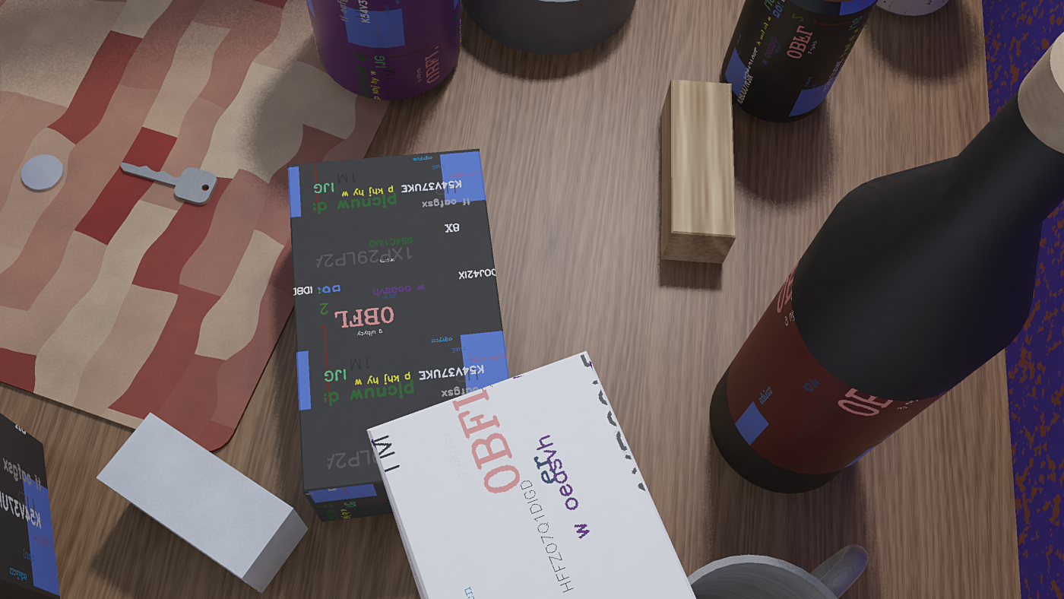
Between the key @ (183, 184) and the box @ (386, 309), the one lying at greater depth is the key.
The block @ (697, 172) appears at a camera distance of 56 centimeters.
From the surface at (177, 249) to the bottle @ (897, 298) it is 38 centimeters.
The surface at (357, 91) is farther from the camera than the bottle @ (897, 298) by 25 centimeters.
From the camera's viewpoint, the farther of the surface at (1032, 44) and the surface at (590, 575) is the surface at (1032, 44).
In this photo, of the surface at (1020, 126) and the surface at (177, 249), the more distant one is the surface at (177, 249).
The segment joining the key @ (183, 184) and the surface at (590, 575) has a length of 41 centimeters.
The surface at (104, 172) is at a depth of 57 centimeters.
